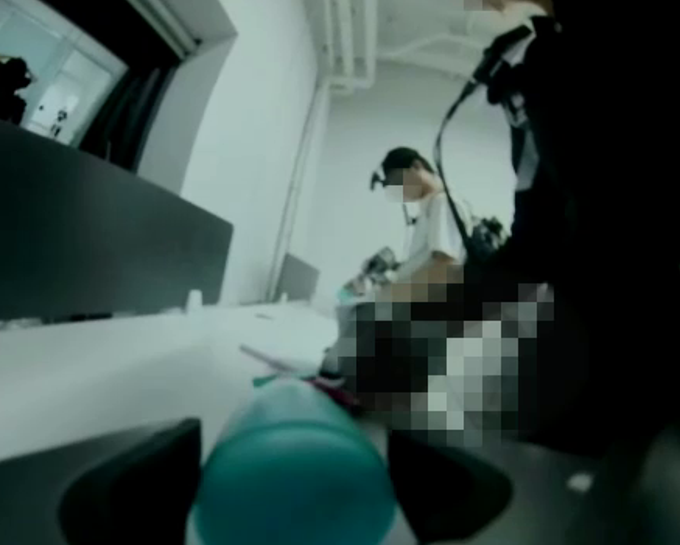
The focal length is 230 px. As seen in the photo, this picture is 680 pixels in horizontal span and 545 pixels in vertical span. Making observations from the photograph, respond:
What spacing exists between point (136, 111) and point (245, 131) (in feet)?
1.440

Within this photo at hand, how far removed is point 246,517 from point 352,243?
1.868 m

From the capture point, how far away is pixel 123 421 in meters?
0.107

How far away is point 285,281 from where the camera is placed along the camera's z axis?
1093mm

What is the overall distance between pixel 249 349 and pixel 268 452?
1.047ft

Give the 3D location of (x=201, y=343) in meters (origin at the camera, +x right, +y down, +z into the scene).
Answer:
(-0.219, 0.111, 0.319)

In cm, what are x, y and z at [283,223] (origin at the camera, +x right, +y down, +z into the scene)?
(-38.3, -35.0, 160.7)

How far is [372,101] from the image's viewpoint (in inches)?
77.51

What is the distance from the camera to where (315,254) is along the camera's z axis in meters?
1.898

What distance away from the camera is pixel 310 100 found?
5.543 ft

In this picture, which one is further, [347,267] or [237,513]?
[347,267]

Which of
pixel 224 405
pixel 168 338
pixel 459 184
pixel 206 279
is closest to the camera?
pixel 224 405

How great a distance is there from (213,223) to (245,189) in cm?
56.3

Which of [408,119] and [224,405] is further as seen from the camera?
[408,119]

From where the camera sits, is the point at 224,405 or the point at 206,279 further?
the point at 206,279

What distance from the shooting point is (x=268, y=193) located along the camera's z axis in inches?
50.81

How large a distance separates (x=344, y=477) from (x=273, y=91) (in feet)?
4.771

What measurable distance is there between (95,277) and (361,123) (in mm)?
2232

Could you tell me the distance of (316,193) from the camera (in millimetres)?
1935

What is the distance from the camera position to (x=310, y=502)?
5.2 cm

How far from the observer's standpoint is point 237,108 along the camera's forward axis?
78.5 centimetres

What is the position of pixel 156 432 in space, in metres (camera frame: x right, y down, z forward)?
(-0.055, 0.049, 0.048)

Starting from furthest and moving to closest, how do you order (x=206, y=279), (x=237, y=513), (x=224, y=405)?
(x=206, y=279), (x=224, y=405), (x=237, y=513)
